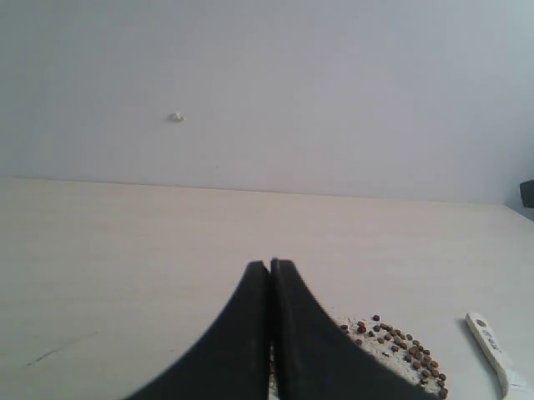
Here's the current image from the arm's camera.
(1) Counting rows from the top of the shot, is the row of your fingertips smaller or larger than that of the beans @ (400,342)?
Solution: Smaller
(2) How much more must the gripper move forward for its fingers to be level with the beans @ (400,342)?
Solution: Approximately 281 millimetres
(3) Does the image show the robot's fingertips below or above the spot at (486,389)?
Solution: Above
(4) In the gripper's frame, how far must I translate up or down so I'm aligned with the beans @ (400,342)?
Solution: Down by 269 millimetres
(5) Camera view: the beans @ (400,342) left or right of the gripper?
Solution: Right
